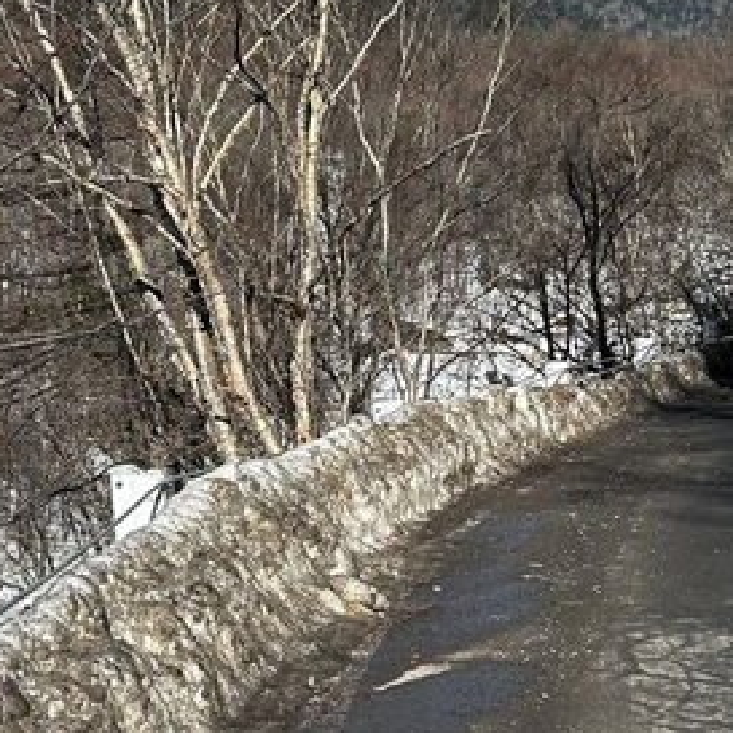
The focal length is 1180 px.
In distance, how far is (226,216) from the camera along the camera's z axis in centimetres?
1115

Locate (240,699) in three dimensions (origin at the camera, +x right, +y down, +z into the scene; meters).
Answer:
(-0.61, 1.62, 5.61)

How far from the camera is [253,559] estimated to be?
6.73 metres

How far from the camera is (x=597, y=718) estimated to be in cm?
532

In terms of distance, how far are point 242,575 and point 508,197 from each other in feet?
75.3

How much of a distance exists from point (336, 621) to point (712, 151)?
123 ft

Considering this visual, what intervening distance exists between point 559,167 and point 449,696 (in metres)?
24.4

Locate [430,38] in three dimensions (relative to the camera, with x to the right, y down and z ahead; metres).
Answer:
(0.89, -4.39, 16.51)

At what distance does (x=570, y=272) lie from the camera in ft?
96.2

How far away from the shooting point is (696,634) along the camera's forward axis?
21.2ft

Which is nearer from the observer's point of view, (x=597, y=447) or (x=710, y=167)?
(x=597, y=447)

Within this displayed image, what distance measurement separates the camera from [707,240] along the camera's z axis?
44.6 m

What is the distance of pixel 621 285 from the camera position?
1206 inches

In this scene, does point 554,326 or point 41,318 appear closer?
point 41,318

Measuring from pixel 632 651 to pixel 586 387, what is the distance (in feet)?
29.5

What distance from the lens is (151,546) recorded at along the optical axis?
19.2ft

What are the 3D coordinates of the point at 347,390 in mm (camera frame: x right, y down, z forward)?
(-209, 306, 13844)

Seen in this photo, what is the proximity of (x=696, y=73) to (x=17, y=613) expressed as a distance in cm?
5513

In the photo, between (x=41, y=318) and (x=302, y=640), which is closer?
(x=302, y=640)

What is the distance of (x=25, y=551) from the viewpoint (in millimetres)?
18777

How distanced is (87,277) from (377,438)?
688cm

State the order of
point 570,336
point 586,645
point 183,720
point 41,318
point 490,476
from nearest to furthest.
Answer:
point 183,720 < point 586,645 < point 490,476 < point 41,318 < point 570,336

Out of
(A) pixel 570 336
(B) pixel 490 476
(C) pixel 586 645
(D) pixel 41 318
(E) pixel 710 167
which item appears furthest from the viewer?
(E) pixel 710 167
